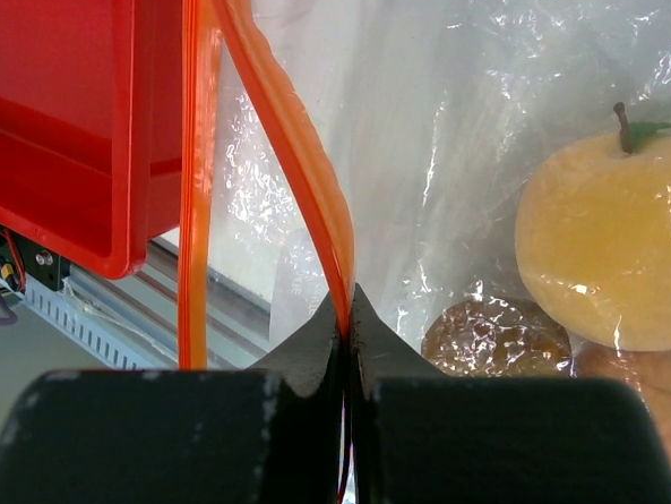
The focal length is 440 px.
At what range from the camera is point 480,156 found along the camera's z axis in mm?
229

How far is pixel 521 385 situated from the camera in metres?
0.031

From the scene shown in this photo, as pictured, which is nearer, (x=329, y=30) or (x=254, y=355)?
(x=329, y=30)

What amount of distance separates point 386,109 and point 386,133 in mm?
13

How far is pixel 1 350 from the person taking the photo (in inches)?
17.43

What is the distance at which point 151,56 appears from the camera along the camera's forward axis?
19.6 cm

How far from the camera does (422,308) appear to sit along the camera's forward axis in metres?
0.263

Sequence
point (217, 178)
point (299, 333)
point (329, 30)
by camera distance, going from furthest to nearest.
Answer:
point (217, 178), point (329, 30), point (299, 333)

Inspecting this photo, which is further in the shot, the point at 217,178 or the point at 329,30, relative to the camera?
the point at 217,178

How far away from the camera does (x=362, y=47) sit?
0.232m

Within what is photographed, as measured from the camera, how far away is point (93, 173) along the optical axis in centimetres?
32.3

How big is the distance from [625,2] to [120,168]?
0.245 m

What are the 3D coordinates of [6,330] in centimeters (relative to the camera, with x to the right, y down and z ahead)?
(-33.9, 8.1, 43.7)

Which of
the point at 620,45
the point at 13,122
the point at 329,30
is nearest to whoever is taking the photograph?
the point at 620,45

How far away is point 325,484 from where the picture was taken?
7.4 cm

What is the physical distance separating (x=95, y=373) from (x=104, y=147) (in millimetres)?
336

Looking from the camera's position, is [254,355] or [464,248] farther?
[254,355]

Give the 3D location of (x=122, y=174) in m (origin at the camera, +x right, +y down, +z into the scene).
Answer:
(-0.106, -0.038, 0.212)

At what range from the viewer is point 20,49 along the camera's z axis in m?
0.327

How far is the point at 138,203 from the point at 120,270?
44mm

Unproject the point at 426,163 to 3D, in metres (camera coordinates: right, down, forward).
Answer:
(0.049, -0.050, 0.240)

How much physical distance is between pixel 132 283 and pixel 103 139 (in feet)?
0.363

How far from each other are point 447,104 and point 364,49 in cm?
5.4
